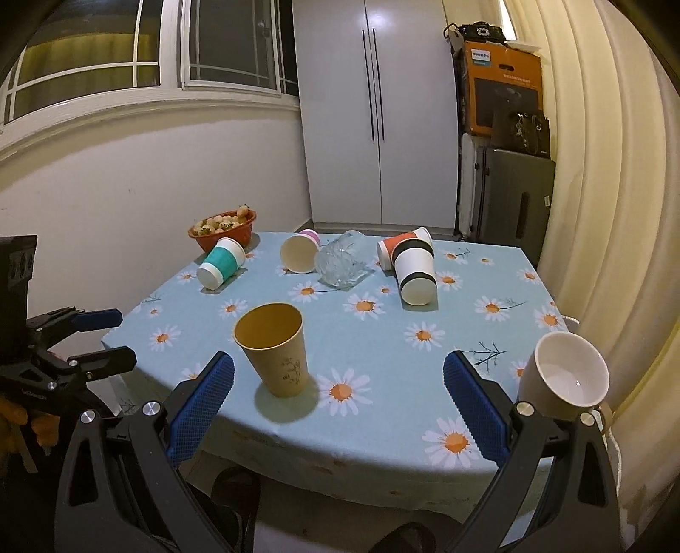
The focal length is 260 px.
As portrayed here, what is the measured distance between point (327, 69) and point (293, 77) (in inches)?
10.36

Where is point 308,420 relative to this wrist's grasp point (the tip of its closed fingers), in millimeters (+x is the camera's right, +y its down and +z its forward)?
(-30, 103, 109)

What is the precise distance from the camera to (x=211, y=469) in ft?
1.67

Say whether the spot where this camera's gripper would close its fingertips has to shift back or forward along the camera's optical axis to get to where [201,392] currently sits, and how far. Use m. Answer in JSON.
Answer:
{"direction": "back", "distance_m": 0.049}

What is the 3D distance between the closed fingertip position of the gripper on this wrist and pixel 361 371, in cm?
17.4

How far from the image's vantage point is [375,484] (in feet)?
0.74

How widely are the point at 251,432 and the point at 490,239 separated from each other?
4.029 feet

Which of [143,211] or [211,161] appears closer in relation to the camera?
[143,211]

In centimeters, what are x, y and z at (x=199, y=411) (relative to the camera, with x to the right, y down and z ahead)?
(-4.9, 4.6, 7.6)

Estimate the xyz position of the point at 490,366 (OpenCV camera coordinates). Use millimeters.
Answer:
(186, 101, 266)

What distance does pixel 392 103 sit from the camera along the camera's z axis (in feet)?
4.21

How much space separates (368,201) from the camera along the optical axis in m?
1.68

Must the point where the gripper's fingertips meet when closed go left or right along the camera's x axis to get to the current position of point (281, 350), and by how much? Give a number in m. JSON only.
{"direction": "left", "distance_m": 0.049}

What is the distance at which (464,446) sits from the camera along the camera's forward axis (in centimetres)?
18.9

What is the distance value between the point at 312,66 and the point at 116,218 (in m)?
1.48

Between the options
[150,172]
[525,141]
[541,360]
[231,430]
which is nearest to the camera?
[541,360]

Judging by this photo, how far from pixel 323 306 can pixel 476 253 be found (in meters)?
0.35

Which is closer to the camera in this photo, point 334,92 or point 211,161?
point 211,161

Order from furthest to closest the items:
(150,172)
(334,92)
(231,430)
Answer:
1. (334,92)
2. (150,172)
3. (231,430)

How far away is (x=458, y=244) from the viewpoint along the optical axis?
550 millimetres

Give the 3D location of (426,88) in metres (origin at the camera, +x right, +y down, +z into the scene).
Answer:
(0.531, -1.154, 1.166)

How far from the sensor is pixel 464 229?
143.6 centimetres

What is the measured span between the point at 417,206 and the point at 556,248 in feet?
3.06

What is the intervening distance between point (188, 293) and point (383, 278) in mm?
385

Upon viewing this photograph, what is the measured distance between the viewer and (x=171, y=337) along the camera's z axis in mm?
359

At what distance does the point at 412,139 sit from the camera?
137.4cm

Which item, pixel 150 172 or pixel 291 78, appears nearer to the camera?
pixel 150 172
